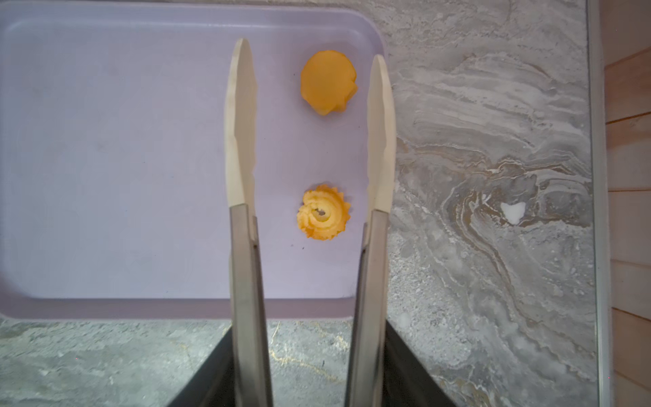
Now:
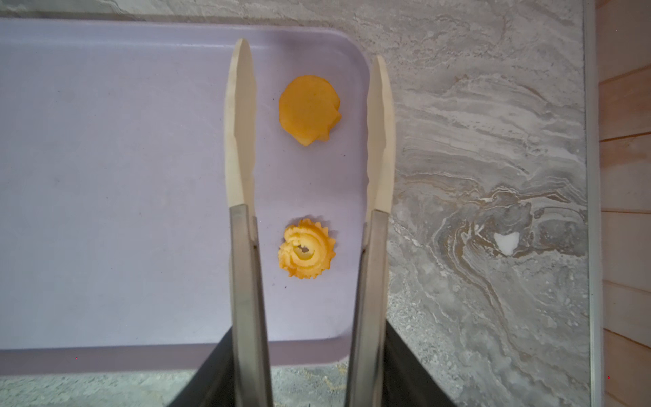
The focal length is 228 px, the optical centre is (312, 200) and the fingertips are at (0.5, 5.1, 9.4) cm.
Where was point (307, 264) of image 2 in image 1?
[324, 225]
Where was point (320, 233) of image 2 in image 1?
[336, 197]
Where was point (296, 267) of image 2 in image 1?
[314, 228]
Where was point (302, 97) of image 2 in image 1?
[322, 70]
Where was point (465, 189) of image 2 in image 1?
[473, 160]
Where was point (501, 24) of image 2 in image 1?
[507, 6]
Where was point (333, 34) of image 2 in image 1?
[350, 14]
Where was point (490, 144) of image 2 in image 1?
[497, 118]
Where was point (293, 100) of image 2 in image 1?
[313, 74]
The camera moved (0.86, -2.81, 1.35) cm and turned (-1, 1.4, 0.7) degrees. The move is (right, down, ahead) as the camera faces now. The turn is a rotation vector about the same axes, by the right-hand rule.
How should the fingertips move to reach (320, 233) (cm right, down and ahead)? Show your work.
Match in image 1: (336, 197)
Lens distortion: small
With the camera's turn undone = (336, 197) rotated by (1, -1.4, -0.7) degrees = (330, 193)
Shift in y = 193 - 233 = -40 px
Pixels from centre = 193 - 200 = -7 px
Depth = (focal length × move down - pixels from centre × move ahead) / shift = (228 × (-2.81) - (-7) × 1.35) / (-40) = (-640.68 - (-9.45)) / (-40) = -631.23 / (-40) = 15.8 cm
Right of the camera ≈ 0.6 cm
Down from the camera ≈ 2.1 cm
Offset = (right, down, depth) - fingertips = (0.6, 2.1, 15.8) - (0.5, 5.1, 9.4) = (0.1, -3.0, 6.4) cm
Between the fingers? no
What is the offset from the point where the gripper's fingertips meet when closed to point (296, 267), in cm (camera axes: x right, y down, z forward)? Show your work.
Match in image 1: (314, 228)
Lens distortion: small
With the camera's turn undone = (314, 228) rotated by (1, -1.4, -0.7) degrees = (309, 224)
Shift in y = 224 - 267 = -43 px
Pixels from centre = 224 - 200 = 24 px
Depth = (focal length × move down - pixels from centre × move ahead) / shift = (228 × (-2.81) - 24 × 1.35) / (-43) = (-640.68 - 32.4) / (-43) = -673.08 / (-43) = 15.7 cm
Right of the camera ≈ -1.1 cm
Down from the camera ≈ 4.3 cm
Offset = (right, down, depth) - fingertips = (-1.1, 4.3, 15.7) - (0.5, 5.1, 9.4) = (-1.6, -0.8, 6.3) cm
Between the fingers? no
